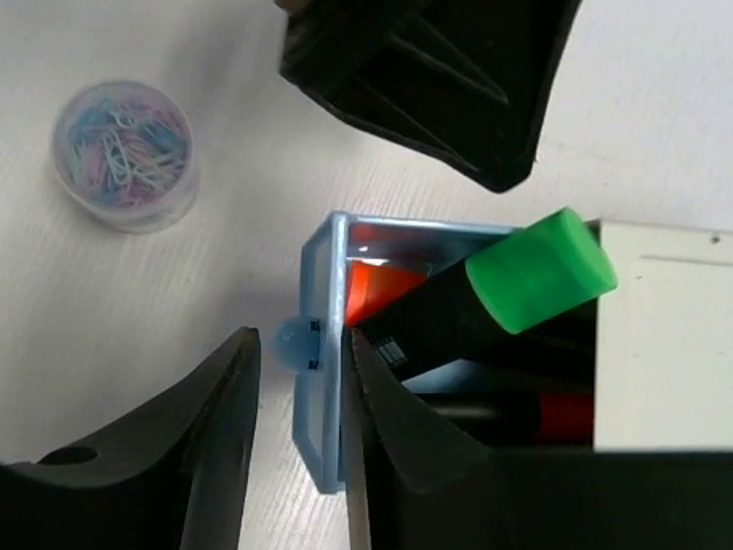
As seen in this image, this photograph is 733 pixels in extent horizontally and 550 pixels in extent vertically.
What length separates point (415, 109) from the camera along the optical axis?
0.166m

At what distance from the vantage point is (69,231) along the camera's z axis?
0.971 ft

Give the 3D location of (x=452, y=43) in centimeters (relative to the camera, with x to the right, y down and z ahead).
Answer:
(2.0, -5.5, 14.9)

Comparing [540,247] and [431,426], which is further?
[540,247]

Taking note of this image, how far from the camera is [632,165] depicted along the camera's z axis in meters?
0.370

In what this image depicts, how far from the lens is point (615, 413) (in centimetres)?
17.6

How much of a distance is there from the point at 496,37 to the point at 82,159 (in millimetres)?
187

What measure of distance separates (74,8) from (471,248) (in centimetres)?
24.5

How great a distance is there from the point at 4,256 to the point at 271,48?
0.558ft

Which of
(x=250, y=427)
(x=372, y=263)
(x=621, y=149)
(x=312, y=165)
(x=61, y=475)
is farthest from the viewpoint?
(x=621, y=149)

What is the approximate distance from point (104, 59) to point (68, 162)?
8.0cm

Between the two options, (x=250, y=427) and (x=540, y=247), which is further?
(x=540, y=247)

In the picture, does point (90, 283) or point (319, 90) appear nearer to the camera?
point (319, 90)

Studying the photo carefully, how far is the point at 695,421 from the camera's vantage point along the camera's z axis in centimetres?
18.2

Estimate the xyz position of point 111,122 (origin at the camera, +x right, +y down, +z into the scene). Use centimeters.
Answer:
(-11.0, -6.6, 26.3)

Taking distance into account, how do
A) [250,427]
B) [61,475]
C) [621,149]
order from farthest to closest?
[621,149] → [250,427] → [61,475]

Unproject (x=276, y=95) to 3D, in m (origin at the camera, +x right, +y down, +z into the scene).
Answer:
(-0.048, -0.094, 0.326)

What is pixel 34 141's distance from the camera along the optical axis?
29.6cm

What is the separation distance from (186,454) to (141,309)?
0.790 ft

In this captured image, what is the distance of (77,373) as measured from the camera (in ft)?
0.955

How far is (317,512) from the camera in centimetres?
31.2

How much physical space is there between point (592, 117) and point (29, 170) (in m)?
0.305

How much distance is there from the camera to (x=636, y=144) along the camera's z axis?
0.372 m
